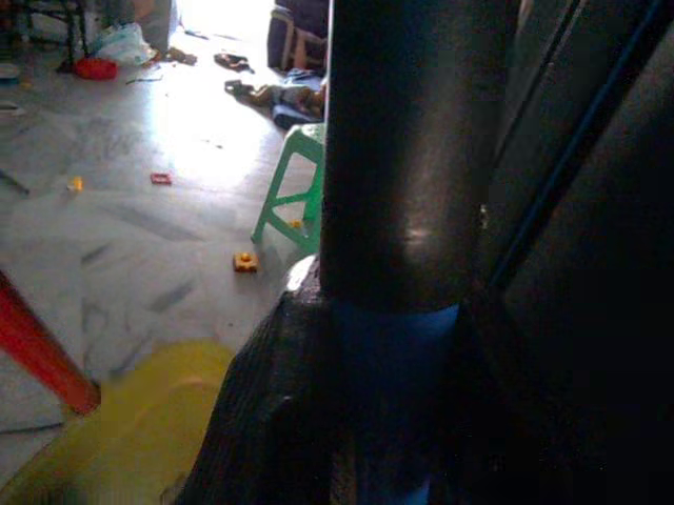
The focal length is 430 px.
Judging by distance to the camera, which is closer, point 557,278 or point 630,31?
point 630,31

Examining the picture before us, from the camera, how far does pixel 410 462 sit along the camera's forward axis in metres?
0.075

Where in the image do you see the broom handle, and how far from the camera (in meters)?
[399, 159], 0.057 meters

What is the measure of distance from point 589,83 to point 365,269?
0.376m

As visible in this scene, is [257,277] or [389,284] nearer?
[389,284]

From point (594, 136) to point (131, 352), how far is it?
1020 millimetres

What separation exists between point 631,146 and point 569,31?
4.71 inches

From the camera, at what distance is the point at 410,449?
0.074m

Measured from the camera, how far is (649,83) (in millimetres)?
343

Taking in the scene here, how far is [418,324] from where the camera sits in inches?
2.46

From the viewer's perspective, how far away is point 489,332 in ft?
0.202

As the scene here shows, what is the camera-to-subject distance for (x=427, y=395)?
0.069 metres

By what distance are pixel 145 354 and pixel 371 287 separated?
109.4 cm

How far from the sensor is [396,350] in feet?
0.209

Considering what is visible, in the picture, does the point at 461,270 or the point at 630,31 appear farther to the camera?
the point at 630,31

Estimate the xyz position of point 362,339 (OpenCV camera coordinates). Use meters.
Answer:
(0.004, 0.014, 0.065)

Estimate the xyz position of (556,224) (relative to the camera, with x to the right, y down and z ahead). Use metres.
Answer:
(0.215, -0.023, 0.420)

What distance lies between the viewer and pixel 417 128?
0.184ft
